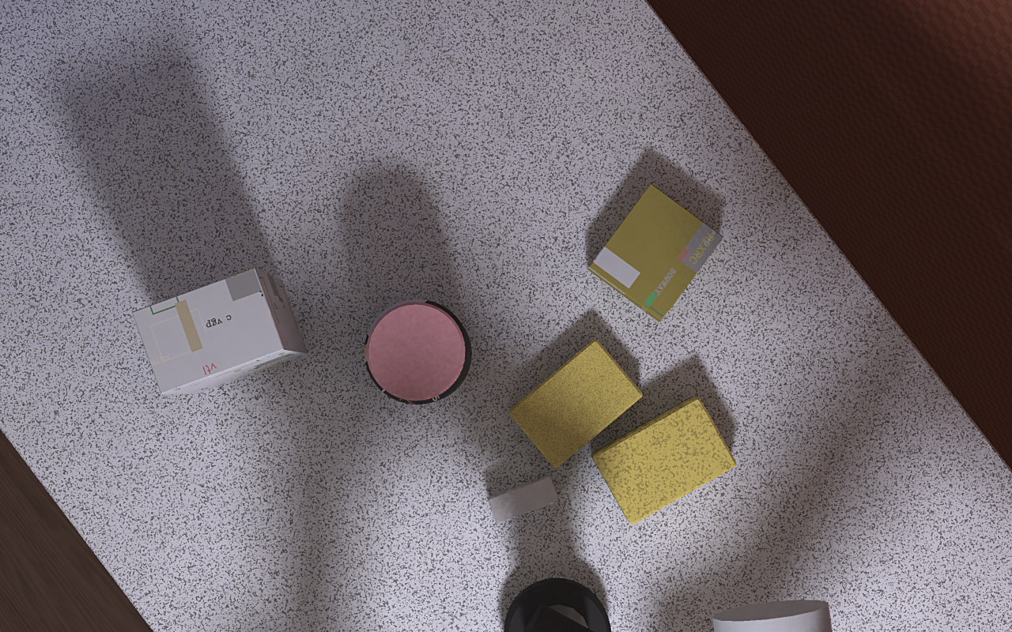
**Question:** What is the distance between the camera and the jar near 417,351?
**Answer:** 1.34 meters

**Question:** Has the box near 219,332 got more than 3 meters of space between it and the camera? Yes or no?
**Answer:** no

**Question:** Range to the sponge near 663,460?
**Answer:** 1.41 meters

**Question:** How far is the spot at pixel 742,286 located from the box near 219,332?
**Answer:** 0.44 meters

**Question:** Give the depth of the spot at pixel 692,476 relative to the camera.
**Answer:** 1.41 meters

